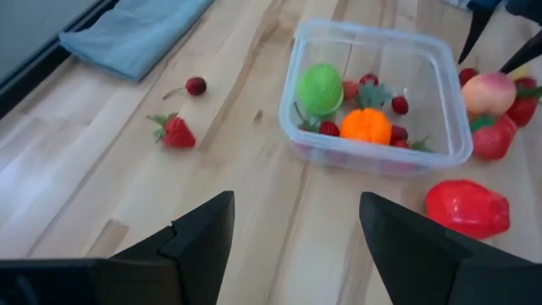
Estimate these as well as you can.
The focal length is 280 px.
The strawberry is located 21.1cm from the end effector's fingertips.
The gripper is lined up with the green ball at pixel (x=320, y=89) once it moves 3.9cm right and 2.3cm up.
Projected onto the approach axis, the distance from the fingertips to the orange ball at pixel (x=365, y=127) comes to 17.4cm.
For alignment with the orange ball at pixel (x=365, y=127), the direction of travel is right.
Along the tool axis, the green ball at pixel (x=320, y=89) sits beyond the tool tip by 20.2cm.
